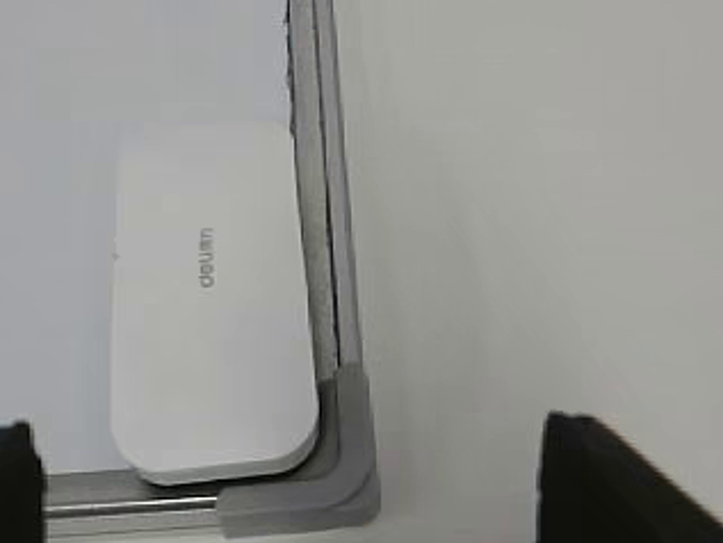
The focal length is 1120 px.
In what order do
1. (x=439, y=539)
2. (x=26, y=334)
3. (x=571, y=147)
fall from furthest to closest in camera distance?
(x=571, y=147), (x=26, y=334), (x=439, y=539)

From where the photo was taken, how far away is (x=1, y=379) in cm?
36.1

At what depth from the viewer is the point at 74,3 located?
459 mm

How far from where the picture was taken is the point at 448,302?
377 millimetres

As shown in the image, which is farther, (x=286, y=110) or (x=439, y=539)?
(x=286, y=110)

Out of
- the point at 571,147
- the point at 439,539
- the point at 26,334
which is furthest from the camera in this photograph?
the point at 571,147

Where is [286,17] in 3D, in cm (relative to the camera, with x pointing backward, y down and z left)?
(-44.9, -10.3, 3.0)

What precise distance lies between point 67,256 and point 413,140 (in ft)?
0.438

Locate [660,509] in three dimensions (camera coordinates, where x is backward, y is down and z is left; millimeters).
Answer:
(-99, 21, -26)

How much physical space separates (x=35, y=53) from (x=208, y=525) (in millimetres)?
215

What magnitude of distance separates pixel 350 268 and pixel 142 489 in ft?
0.337

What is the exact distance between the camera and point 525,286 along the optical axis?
38.0cm

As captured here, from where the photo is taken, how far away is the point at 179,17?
45.1 centimetres

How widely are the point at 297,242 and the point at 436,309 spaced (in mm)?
53

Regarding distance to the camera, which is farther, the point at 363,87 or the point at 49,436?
the point at 363,87

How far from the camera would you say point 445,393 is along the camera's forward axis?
35.9 centimetres

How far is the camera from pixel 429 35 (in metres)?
0.447

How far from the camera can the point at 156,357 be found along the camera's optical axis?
0.340 metres

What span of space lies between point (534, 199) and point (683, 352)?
74mm

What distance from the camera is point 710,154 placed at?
1.343 ft

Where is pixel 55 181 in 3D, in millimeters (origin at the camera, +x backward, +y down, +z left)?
(-408, -33, 113)
